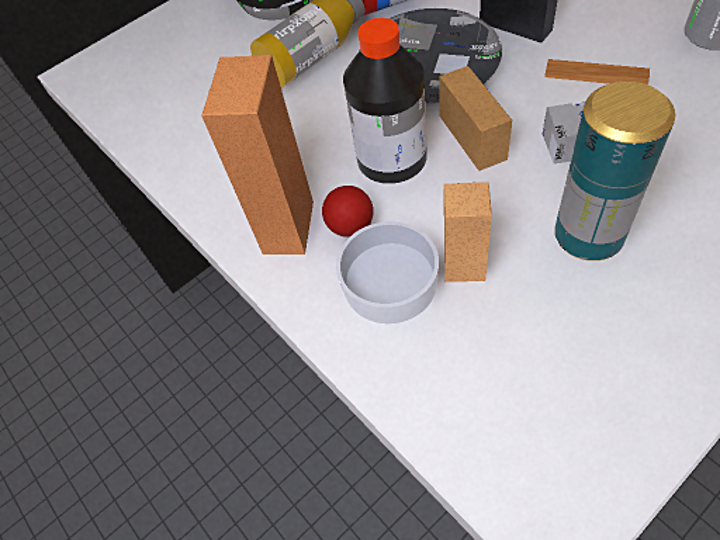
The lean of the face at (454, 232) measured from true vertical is 0 degrees.
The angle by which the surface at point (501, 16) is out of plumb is 0 degrees.
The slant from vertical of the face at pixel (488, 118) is 89 degrees.
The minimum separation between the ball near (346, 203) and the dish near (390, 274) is 0.006 metres.
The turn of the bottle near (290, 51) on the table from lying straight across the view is 45 degrees.
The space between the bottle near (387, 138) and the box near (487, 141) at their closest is 0.028 metres.
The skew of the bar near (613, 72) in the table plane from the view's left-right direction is 17 degrees.
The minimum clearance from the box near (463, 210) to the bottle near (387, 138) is 0.083 metres.
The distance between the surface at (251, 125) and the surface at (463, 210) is 0.149 metres.
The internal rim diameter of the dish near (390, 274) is 0.071 metres.
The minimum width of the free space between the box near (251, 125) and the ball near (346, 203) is 0.015 metres.
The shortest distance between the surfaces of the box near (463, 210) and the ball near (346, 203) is 0.061 metres.
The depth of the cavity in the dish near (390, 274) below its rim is 0.023 metres.
